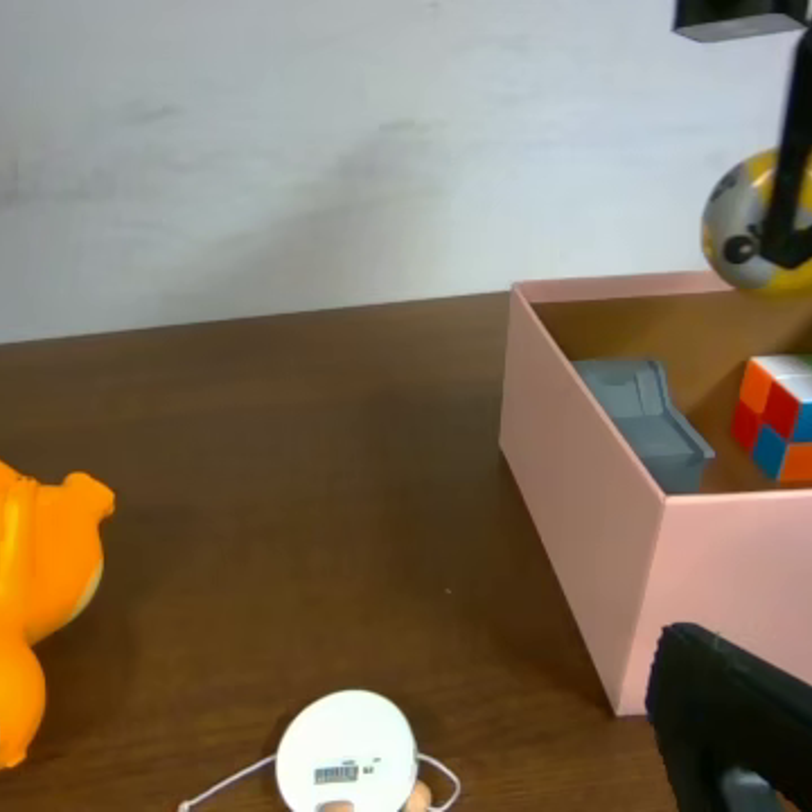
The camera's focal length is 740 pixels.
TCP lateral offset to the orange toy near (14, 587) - Left: 0.111 m.
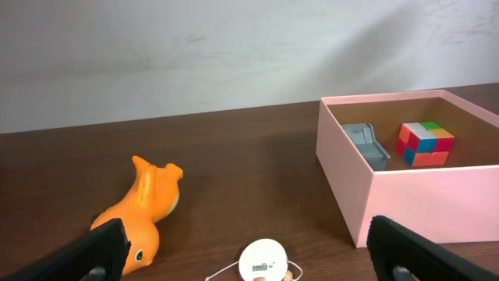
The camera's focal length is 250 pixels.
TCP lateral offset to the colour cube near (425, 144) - Right: 0.253 m.
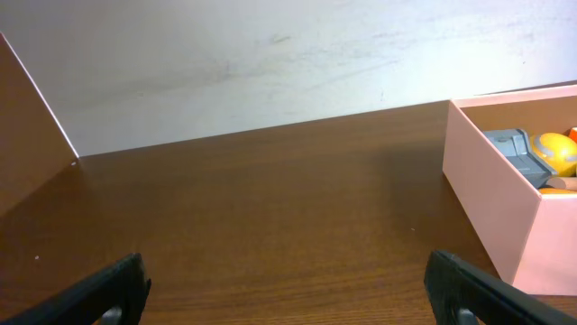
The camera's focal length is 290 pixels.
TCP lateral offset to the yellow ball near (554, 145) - Right: 0.283 m.
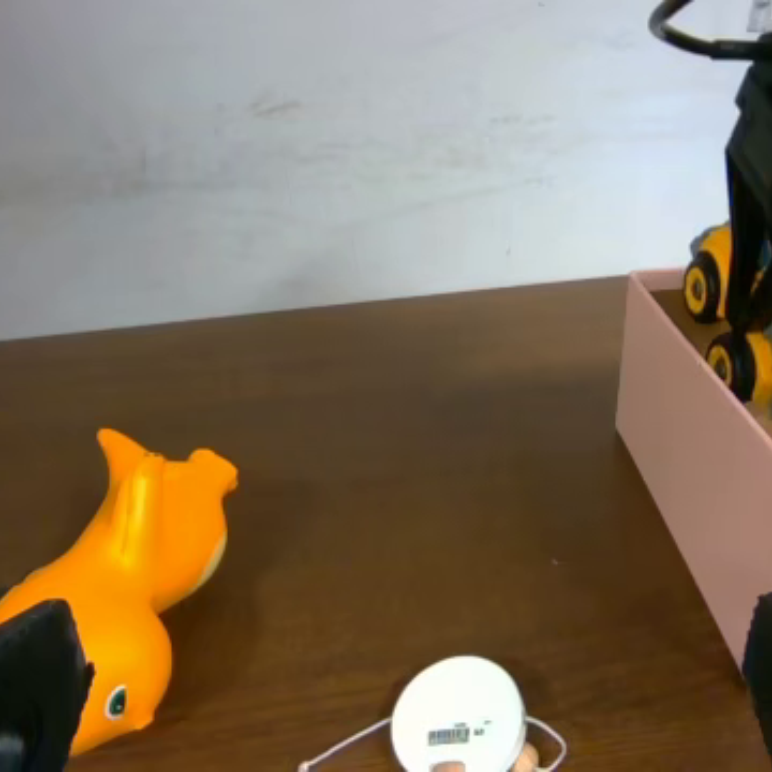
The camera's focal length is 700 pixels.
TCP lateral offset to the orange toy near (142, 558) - Left: 0.112 m.
